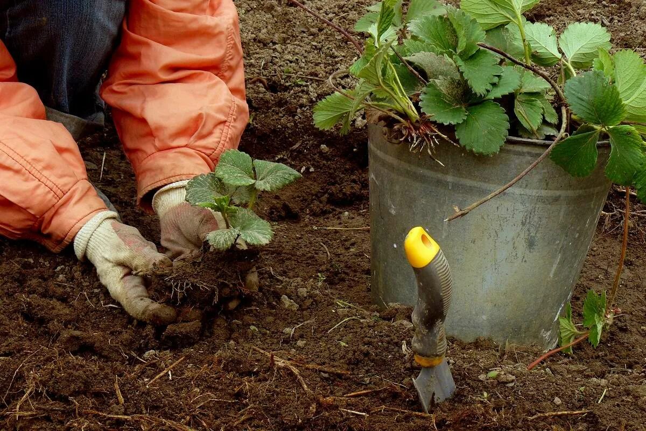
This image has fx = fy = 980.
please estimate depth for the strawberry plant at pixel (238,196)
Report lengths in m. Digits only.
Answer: 1.29
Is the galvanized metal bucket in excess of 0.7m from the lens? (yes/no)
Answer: Yes
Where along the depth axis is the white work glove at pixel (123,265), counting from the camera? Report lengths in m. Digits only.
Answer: 1.35
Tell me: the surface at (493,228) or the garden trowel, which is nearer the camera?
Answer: garden trowel
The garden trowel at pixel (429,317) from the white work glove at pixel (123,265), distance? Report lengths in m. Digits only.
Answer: 0.47
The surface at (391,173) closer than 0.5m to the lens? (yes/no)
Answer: No
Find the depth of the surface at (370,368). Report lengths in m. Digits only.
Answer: 1.22
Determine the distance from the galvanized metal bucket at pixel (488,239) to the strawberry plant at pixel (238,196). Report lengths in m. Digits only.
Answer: 0.33
